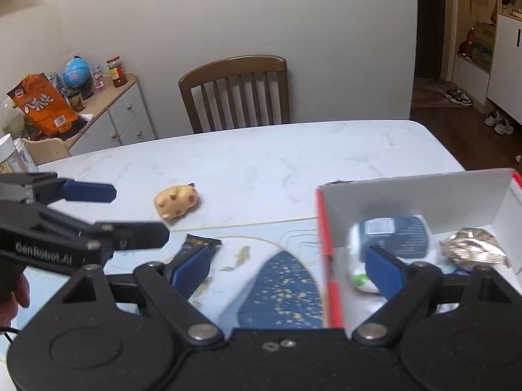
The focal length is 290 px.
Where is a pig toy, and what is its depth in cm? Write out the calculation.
Pixel: (176, 202)
Opposite edges: (169, 187), (185, 215)
Span in pixels = sqrt((185 - 169)^2 + (215 - 187)^2) = 32 px
True span: about 5.2 cm
Distance = focal length * true span / span in pixels = 290 * 5.2 / 32 = 47.1 cm
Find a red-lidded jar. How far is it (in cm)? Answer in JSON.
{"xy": [116, 72], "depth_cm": 105.2}
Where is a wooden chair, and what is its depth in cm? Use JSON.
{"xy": [235, 92], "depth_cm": 122.4}
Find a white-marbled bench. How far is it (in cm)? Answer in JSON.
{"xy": [279, 158], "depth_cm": 56.2}
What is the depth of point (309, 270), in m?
0.362
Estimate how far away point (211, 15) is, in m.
1.021
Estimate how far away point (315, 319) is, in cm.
30.6
